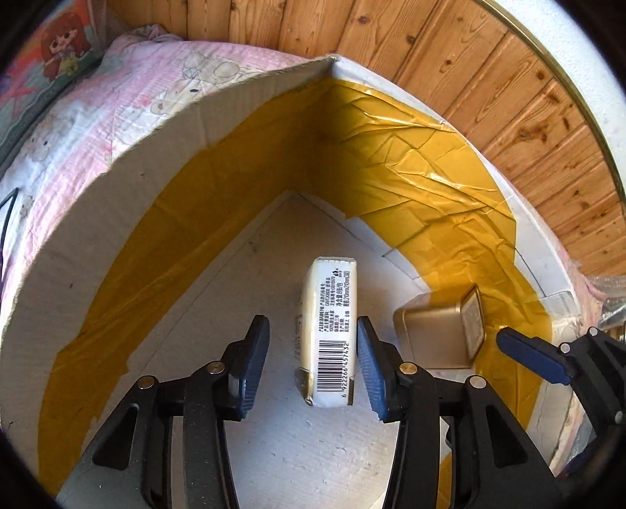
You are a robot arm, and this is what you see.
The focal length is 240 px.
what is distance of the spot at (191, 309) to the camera 5.7 in or so.
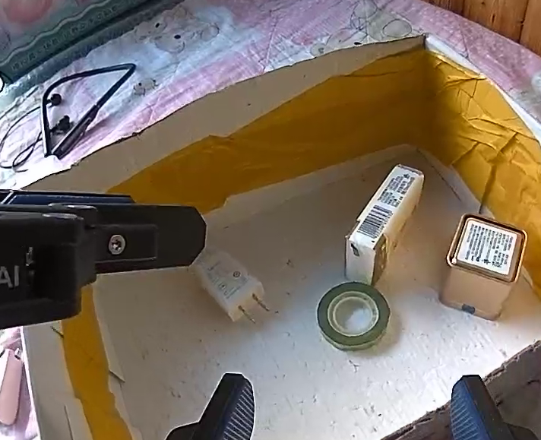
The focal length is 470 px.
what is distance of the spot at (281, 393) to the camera 11.3 in or so.
